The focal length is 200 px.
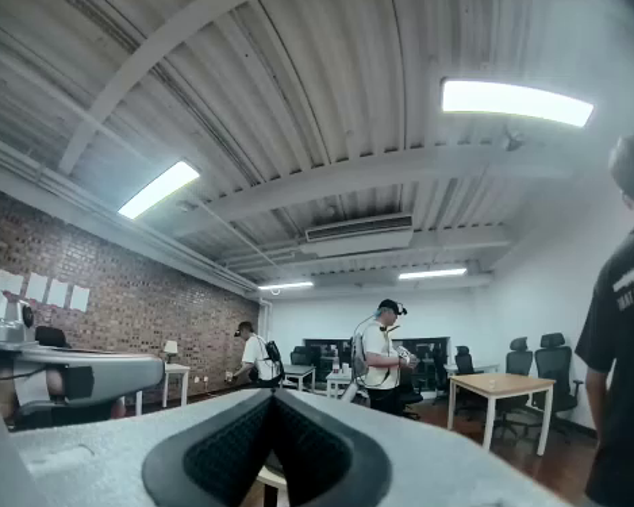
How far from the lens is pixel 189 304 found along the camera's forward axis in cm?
314.0

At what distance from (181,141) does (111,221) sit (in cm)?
137.6

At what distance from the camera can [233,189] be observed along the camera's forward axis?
236.5 cm

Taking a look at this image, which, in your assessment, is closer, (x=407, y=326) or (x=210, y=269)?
(x=210, y=269)

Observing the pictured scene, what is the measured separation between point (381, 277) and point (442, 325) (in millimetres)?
1798

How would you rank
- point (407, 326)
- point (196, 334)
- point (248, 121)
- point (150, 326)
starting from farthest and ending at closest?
point (407, 326)
point (196, 334)
point (150, 326)
point (248, 121)

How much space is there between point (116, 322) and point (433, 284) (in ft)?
18.354

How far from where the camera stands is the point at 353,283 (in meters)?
4.679

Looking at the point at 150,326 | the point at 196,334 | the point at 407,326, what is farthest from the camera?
the point at 407,326

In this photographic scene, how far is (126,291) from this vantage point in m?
2.029

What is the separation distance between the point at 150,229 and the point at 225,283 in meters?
2.190

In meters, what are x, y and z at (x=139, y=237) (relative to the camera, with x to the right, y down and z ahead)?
(-2.414, -0.322, 2.200)

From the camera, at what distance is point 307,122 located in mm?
1715

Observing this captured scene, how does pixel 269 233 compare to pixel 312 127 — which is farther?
pixel 269 233

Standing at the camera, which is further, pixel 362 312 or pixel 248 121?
pixel 362 312

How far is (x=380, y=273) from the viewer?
4.693 m

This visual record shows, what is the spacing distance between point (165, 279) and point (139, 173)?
1.747 metres

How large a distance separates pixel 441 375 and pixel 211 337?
4694 mm

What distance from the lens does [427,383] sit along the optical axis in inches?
154.58

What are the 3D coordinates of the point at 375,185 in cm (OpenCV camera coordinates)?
(57.5, -66.6, 201.7)

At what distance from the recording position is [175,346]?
7.792ft

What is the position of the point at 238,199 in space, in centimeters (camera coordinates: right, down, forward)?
(-91.6, -67.3, 232.6)

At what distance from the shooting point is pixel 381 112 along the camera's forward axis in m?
1.627
